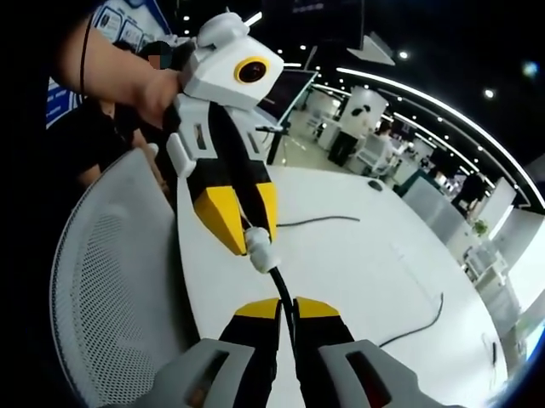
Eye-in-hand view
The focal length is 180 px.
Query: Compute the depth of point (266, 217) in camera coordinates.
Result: 135 mm
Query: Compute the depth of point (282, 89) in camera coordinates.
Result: 589 mm
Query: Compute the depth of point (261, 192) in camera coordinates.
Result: 138 mm
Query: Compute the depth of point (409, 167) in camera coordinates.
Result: 4308 mm
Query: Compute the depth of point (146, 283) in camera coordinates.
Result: 186 mm
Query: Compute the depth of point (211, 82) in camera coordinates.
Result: 105 mm
